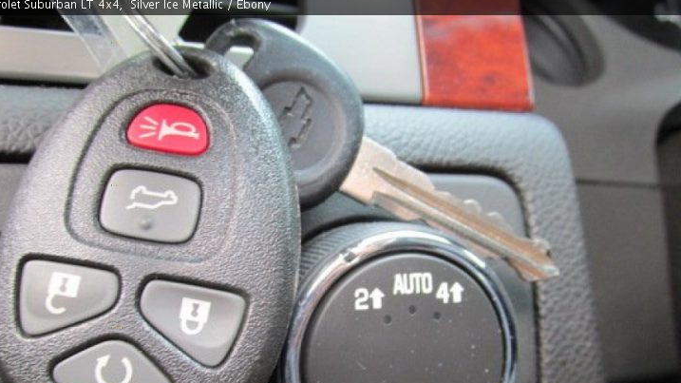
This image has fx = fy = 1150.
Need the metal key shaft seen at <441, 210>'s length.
~1.6in.
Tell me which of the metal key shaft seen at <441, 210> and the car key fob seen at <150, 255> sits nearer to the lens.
The car key fob.
